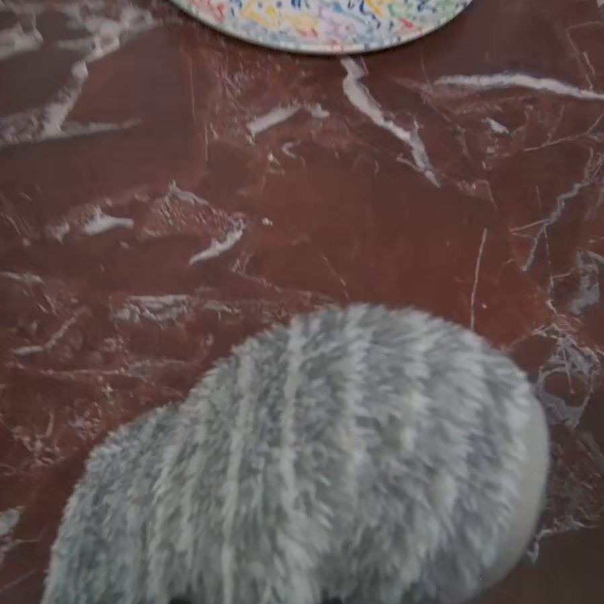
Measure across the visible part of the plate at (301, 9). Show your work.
Actual size ≈ 18.1 cm
Edge pixels: (183, 10), (463, 10)
Apparent size = 463 - 183 = 280 px
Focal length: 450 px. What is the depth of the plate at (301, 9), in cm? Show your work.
Distance from the camera = focal length · actual size / apparent size = 450 · 18.1 / 280 = 29.1 cm
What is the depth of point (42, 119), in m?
0.266
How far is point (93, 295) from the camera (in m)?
0.238
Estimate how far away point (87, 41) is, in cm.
28.4
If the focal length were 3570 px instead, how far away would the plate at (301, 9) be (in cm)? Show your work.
Distance from the camera = focal length · actual size / apparent size = 3570 · 18.1 / 280 = 230.8 cm
